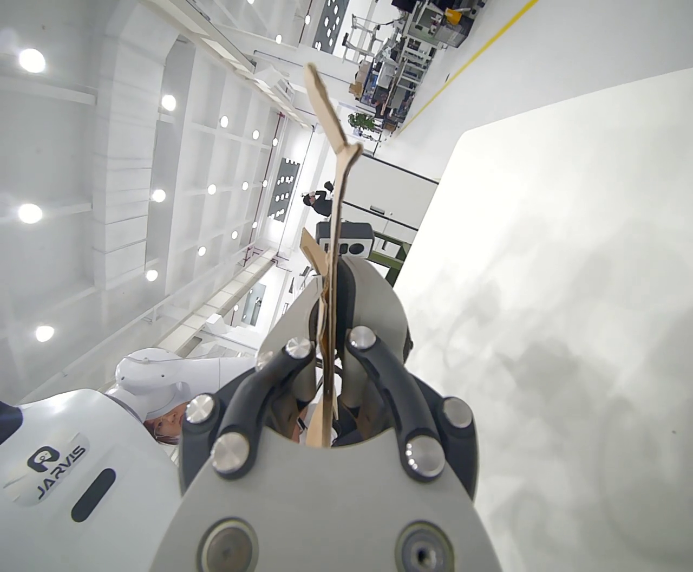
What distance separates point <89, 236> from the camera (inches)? I'd say 140.9 in.
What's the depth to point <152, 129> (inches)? The depth is 139.9 in.
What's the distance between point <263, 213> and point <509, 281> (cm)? Estimated: 658.4 cm.
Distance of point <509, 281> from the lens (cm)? Close to 27.7 cm.
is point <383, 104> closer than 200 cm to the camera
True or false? False.
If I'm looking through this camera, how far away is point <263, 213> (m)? Close to 6.373 m.
